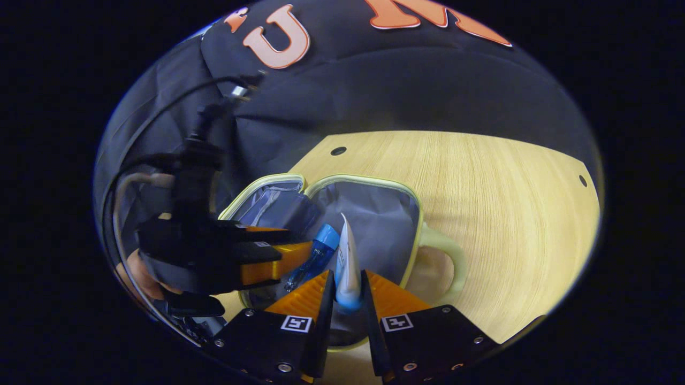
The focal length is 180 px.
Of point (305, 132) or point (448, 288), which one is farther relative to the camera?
point (305, 132)

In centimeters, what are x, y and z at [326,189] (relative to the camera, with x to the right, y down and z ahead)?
(-3.5, -1.7, 33.1)

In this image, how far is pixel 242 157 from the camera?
0.79 meters

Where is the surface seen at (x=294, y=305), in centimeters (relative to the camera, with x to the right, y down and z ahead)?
(-3.1, 7.6, 8.4)

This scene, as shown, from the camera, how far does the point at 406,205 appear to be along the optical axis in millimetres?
264

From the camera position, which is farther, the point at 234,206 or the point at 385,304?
the point at 234,206

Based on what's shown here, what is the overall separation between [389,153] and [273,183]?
0.33m

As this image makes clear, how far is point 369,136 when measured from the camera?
58.3 centimetres

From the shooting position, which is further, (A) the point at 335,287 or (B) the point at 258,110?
(B) the point at 258,110

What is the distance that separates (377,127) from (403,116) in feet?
0.36

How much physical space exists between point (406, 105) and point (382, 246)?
1.419 feet

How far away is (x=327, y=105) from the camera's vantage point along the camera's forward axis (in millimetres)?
523

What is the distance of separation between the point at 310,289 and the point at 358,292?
36 millimetres

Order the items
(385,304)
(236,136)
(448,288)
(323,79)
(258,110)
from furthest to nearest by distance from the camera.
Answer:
(236,136) → (258,110) → (323,79) → (448,288) → (385,304)

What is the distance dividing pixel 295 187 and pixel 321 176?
132 mm

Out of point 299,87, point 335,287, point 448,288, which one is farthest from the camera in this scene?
point 299,87

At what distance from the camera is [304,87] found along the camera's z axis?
0.47 metres

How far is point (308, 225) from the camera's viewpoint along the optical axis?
301mm

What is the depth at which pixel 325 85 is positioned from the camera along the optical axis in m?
0.44

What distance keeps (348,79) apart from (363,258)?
526 mm

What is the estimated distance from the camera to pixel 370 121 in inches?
20.62

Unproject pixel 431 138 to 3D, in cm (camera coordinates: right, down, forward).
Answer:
(26.6, -20.3, 45.1)

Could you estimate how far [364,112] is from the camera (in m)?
0.49
